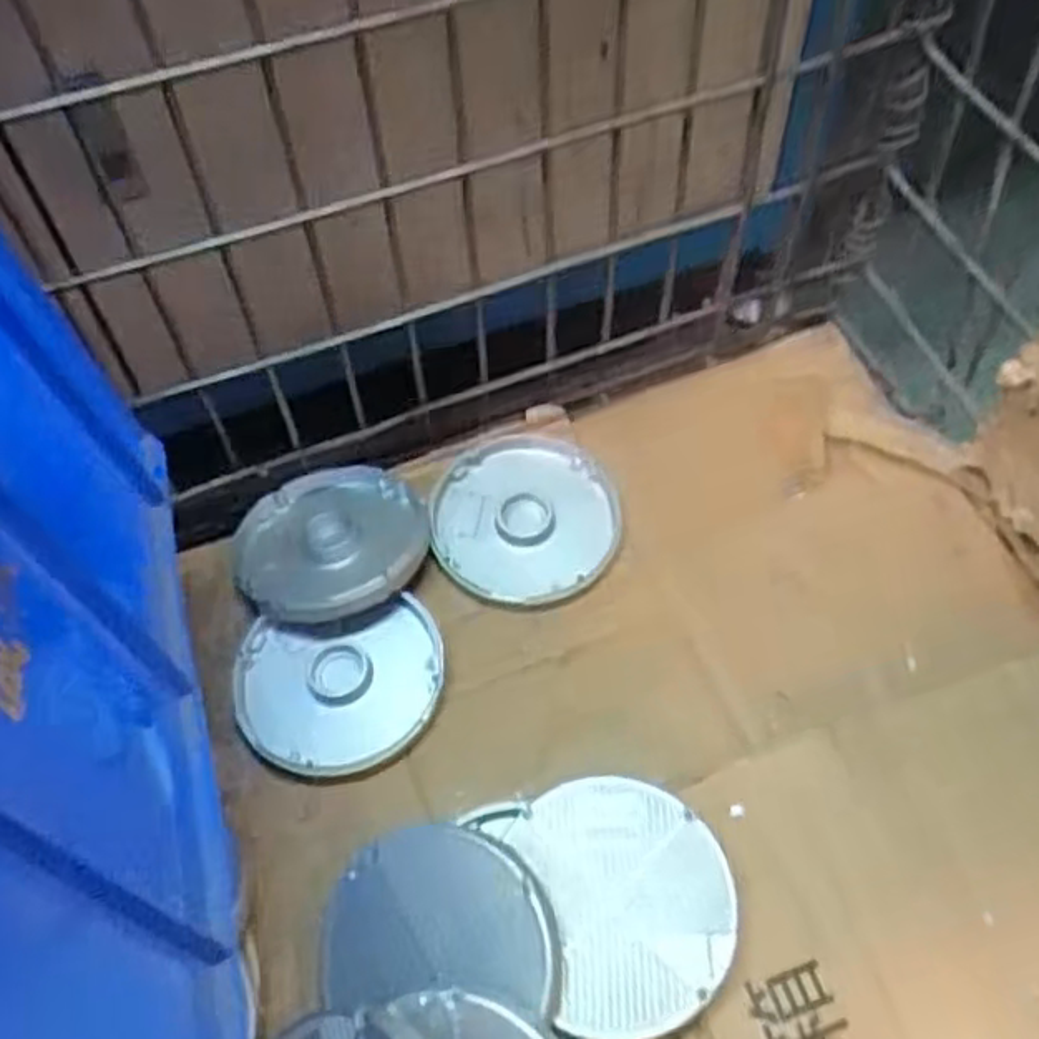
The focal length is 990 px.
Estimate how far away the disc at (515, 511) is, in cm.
74.7
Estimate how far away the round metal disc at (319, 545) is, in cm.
72.7
